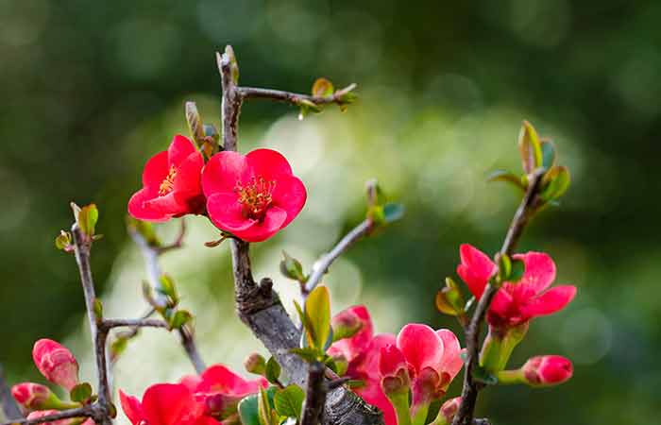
**Question:** Where along the depth axis is the green leaf at <318, 315>, counting from the camera, in m?
**Answer:** about 0.421 m

**Question:** The flower petal at <550, 301> is how far from the camera, in m?
**Answer:** about 0.461 m

**Question:** which of the point at <554, 178> and the point at <42, 357> does the camera see from farther away
**Answer:** the point at <42, 357>

**Question:** Now determine: the red flower at <518, 292> or the point at <382, 215>, which is farther from the camera?
**Answer:** the point at <382, 215>

**Question:** What's the distance to the red flower bud at <56, 363> from the camera position, in m?
**Answer:** about 0.480 m

**Question:** I'd like the distance from the camera to the point at <278, 201>. Report lengths in m.
**Answer:** about 0.493 m

